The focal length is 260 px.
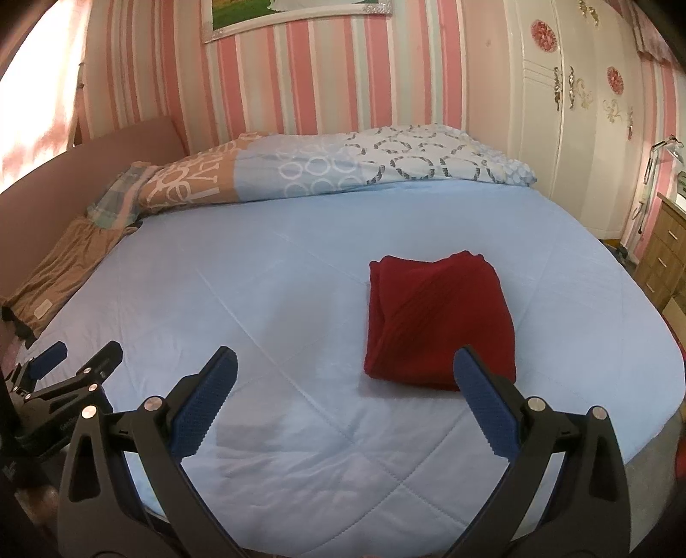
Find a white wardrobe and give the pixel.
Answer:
(579,107)

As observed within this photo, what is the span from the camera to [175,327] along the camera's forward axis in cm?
44.6

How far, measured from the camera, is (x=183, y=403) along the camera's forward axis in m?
0.066

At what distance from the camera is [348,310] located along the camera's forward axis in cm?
46.5

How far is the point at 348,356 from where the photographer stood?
1.260 feet

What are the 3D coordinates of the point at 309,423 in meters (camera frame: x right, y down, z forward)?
(-0.043, 0.191, 0.301)

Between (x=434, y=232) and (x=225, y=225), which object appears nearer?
(x=434, y=232)

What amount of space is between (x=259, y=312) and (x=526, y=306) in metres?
0.518

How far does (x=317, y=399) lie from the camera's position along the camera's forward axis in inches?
12.87

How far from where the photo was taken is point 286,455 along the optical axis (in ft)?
0.873

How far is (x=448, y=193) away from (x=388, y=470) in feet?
2.873

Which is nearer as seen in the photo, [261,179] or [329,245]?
[329,245]

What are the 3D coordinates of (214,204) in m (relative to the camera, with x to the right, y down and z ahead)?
(-0.546, -0.295, 0.998)

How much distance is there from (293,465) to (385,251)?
48.7 centimetres

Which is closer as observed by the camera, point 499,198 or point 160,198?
point 499,198

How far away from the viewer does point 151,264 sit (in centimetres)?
66.3

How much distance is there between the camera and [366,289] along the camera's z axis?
0.507 meters

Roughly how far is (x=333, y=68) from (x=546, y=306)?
1826 mm
